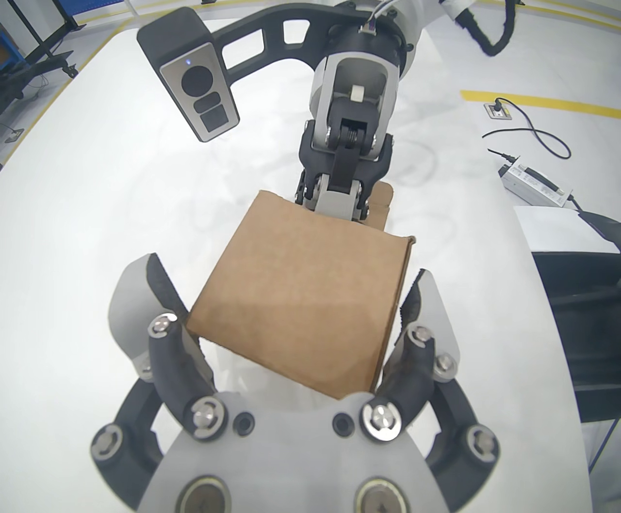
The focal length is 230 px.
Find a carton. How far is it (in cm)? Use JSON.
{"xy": [301, 301], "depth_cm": 9.9}
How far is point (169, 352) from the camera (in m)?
0.071
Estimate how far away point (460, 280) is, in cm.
18.7
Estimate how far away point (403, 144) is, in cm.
25.5
